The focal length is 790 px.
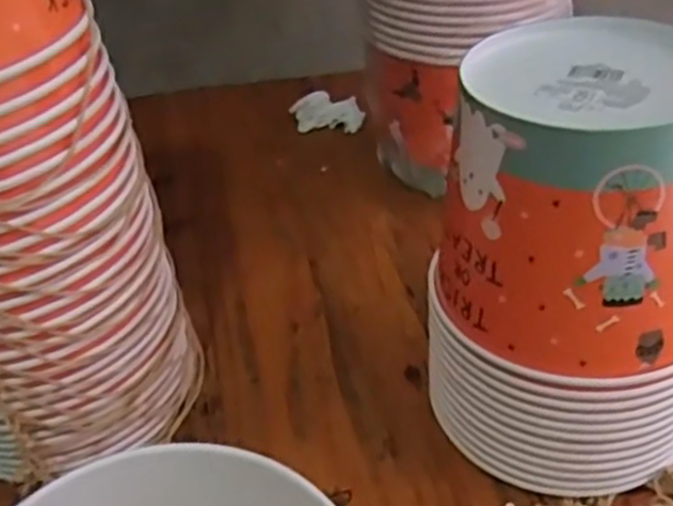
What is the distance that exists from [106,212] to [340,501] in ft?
0.702

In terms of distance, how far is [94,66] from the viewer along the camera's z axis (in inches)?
15.61

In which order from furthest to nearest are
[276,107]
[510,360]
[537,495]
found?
[276,107], [537,495], [510,360]

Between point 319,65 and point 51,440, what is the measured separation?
0.569 m

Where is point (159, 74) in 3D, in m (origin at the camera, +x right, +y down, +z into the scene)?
(-0.200, -0.202, 0.889)

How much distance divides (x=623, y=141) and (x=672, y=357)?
0.390 ft

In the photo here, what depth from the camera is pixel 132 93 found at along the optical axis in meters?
0.893

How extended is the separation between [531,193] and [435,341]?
149 mm

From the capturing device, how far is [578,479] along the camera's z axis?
444 millimetres

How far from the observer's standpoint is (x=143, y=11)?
0.844 meters

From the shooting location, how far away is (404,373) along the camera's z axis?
53.3 centimetres

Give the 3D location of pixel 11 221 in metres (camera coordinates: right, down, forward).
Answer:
(-0.156, -0.015, 0.377)

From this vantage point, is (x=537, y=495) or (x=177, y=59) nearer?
(x=537, y=495)

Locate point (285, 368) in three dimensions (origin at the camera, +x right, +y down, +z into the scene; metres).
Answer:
(-0.036, 0.081, 0.548)

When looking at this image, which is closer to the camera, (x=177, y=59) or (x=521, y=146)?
(x=521, y=146)

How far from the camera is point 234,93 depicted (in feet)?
2.916

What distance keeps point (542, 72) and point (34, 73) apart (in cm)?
24.9

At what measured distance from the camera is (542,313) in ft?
1.270

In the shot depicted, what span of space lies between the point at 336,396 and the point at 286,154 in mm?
311

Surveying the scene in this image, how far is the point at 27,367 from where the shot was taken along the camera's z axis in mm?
420

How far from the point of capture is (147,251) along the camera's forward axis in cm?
46.6

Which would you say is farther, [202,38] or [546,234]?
[202,38]

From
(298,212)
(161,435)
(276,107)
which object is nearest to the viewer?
(161,435)
